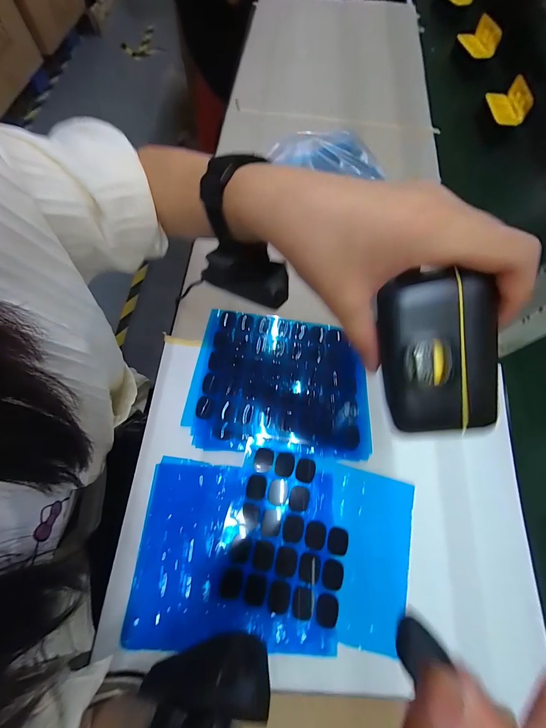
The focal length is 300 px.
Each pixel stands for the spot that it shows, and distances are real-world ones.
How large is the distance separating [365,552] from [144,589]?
20.8cm

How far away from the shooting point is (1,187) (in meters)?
0.162

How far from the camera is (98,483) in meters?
0.364

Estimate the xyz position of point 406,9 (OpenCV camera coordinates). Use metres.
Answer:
(0.333, -0.883, 0.737)

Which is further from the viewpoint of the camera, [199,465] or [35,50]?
[35,50]

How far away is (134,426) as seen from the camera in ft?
1.378

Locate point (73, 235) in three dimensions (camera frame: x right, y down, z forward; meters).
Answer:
(-0.141, -0.091, 0.211)

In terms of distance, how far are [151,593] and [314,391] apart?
0.807 ft

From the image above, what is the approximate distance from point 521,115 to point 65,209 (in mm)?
735

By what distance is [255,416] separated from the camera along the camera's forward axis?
1.074 ft

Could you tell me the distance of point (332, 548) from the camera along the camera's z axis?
0.286 meters

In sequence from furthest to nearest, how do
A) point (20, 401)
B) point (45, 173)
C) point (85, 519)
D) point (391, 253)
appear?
point (85, 519), point (45, 173), point (20, 401), point (391, 253)

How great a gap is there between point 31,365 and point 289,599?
28.1 cm

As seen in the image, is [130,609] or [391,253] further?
[130,609]

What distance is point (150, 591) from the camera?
0.269m

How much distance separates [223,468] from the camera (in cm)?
30.9

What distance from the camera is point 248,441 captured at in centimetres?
31.5

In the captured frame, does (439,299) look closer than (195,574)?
Yes

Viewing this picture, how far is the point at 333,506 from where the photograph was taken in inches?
11.86

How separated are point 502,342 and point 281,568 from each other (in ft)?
1.072

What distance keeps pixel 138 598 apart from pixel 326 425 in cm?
23.8

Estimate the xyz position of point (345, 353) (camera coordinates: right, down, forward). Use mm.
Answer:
(88, -12, 358)

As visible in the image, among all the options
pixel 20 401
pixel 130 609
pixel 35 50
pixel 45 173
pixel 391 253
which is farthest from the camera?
pixel 35 50
